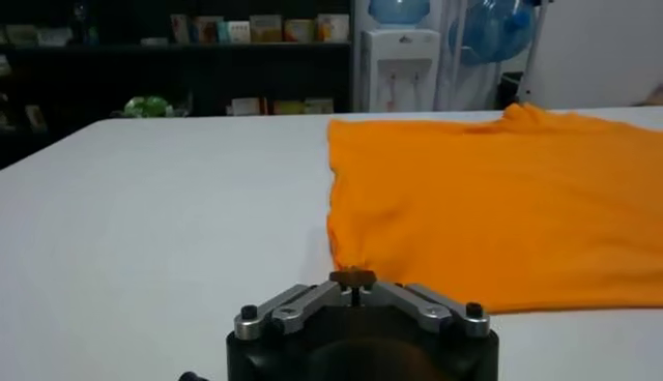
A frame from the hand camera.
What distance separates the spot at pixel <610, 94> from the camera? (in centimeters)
Depth: 193.9 centimeters.
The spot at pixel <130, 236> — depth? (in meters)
Close to 0.331 meters.
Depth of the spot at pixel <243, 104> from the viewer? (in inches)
68.0 inches, roughly.
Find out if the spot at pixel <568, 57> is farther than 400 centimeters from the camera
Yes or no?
No.
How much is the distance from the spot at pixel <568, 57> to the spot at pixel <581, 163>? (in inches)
That's roughly 71.0 inches.
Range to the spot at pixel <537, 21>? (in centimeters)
Its depth is about 140.3 centimeters.
